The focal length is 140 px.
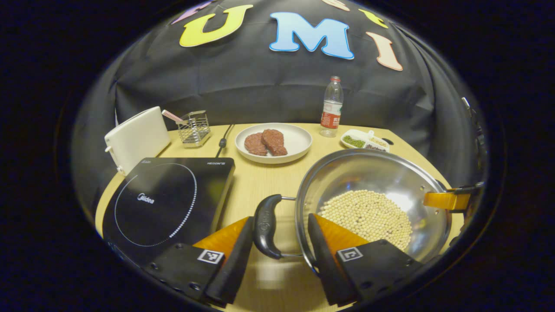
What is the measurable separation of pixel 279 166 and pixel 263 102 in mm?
347

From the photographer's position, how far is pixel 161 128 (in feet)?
1.180

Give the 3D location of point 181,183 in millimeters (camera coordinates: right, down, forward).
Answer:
(-157, 46, 185)

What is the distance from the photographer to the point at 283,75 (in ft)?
1.495

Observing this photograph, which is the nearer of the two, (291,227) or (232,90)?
(291,227)

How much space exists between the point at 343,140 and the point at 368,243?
1.290ft

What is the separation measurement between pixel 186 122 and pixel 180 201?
1.025ft

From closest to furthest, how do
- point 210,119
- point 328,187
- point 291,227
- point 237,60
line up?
point 291,227
point 328,187
point 237,60
point 210,119

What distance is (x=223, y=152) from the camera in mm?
374

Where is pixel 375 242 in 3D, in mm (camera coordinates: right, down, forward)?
(68, 66, 60)

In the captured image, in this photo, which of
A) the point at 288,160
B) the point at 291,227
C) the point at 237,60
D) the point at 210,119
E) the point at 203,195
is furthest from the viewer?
the point at 210,119

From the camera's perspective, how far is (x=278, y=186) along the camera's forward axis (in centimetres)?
26.8

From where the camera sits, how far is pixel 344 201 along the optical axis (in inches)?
8.26

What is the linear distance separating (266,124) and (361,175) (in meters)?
0.348

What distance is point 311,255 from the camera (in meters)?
0.088

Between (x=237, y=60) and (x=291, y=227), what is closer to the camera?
(x=291, y=227)

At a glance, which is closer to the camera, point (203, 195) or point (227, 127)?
point (203, 195)

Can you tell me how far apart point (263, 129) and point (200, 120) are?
0.223 meters

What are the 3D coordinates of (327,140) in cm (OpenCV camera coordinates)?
(16.6, -6.7, 43.7)

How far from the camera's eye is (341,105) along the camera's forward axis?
38.6 cm

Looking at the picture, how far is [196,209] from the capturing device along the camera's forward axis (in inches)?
5.92

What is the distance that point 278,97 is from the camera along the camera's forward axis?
20.03 inches

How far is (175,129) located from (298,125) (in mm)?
604
